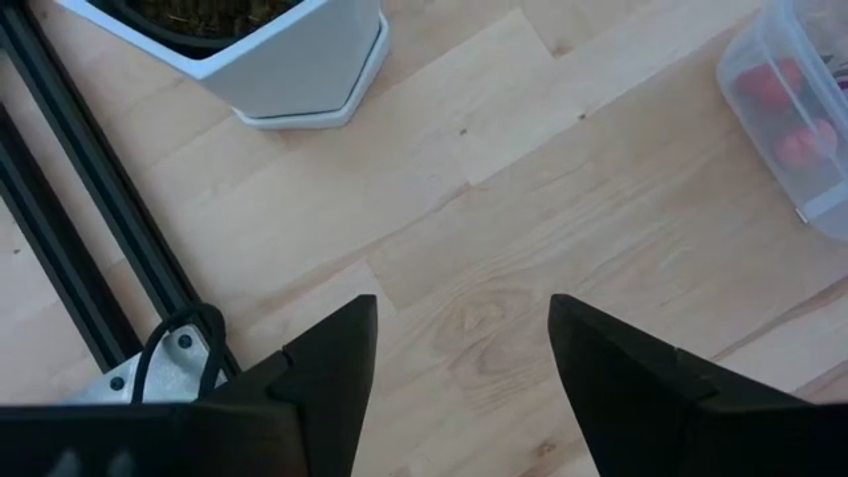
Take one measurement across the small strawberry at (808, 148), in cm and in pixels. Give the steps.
True span: about 2.3 cm
Edges: (799, 128), (815, 163)
Span in the image = sqrt((815 - 799)^2 + (163 - 128)^2) = 38 px
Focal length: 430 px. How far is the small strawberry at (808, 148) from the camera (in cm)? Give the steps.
Depth = focal length * true span / span in the image = 430 * 2.3 / 38 = 26.0 cm
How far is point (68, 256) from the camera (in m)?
0.301
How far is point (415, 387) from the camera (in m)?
0.304
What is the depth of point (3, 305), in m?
0.319
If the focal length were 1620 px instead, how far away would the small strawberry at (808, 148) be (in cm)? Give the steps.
Depth = focal length * true span / span in the image = 1620 * 2.3 / 38 = 98.1 cm
